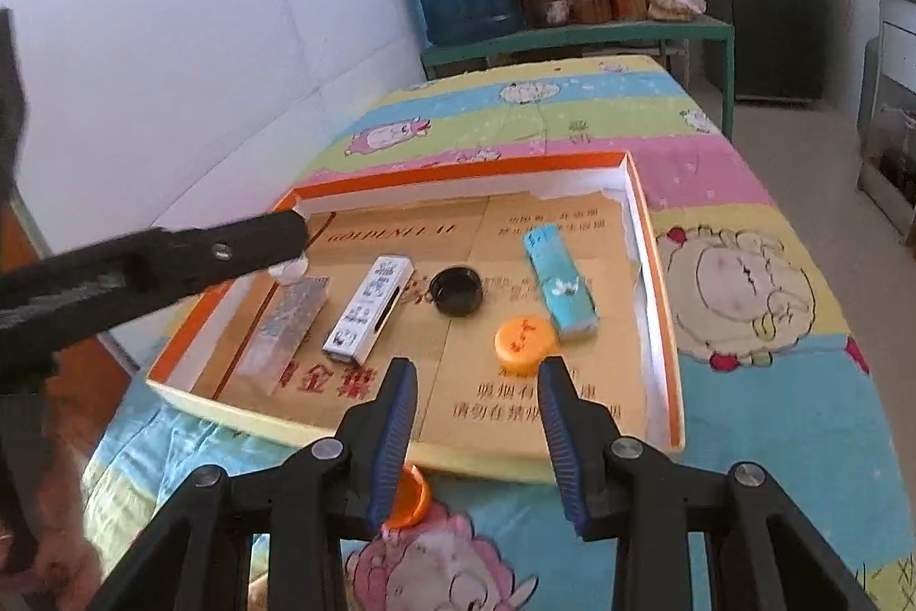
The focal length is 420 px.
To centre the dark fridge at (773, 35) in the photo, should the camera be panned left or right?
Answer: right
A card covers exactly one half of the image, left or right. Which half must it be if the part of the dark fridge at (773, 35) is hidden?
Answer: right
